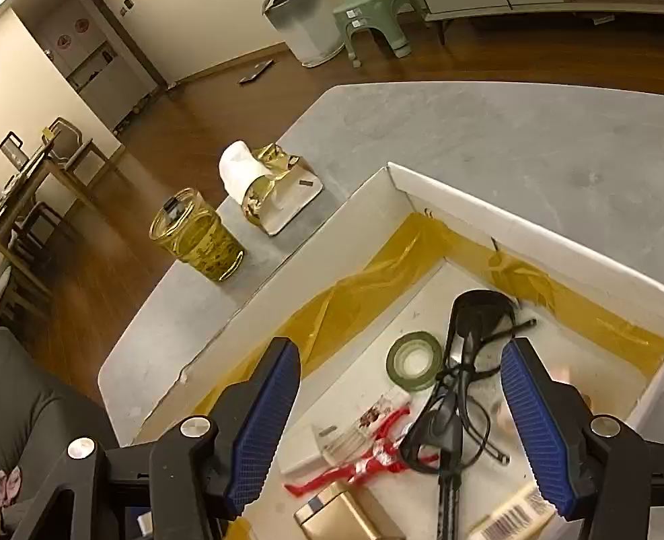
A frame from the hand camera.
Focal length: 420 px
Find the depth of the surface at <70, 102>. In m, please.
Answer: 3.41 m.
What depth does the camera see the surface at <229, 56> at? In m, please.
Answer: 3.38 m.
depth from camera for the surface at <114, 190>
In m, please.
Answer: 3.24 m.
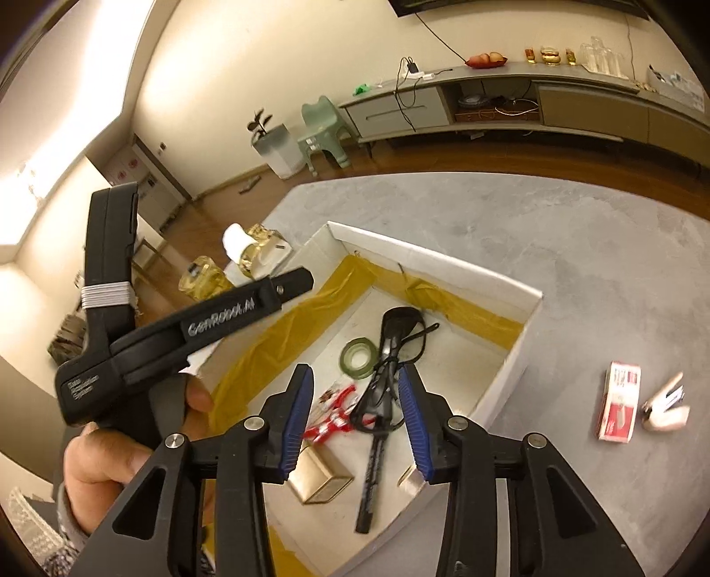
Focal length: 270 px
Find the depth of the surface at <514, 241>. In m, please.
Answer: 0.30 m.
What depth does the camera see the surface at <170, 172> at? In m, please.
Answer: 3.91 m.
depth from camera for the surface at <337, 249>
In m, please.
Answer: 0.30 m.
